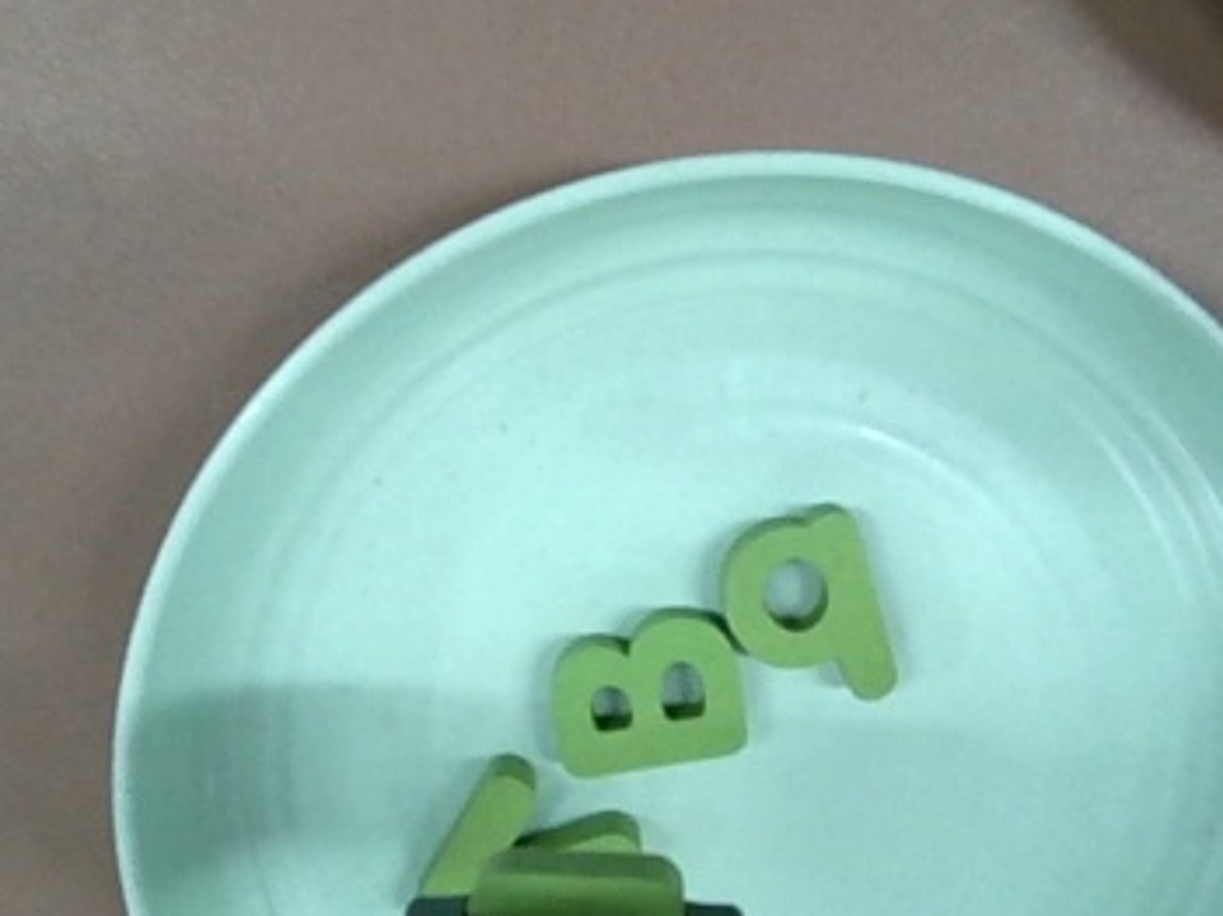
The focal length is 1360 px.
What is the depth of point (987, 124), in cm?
21.5
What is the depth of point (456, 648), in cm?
22.2
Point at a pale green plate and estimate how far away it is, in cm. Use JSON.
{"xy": [1060, 868], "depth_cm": 23.6}
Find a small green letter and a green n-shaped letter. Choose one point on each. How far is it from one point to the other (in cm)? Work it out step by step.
Small green letter: at (812, 624), depth ~ 21.7 cm
Green n-shaped letter: at (658, 700), depth ~ 21.9 cm
Offset across the image ~ 2.8 cm
Depth offset = 21.9 - 21.7 = 0.2 cm
Straight-line distance = sqrt(offset across the image**2 + depth offset**2) = sqrt(2.8**2 + 0.2**2) = 2.8 cm
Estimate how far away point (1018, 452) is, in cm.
21.9
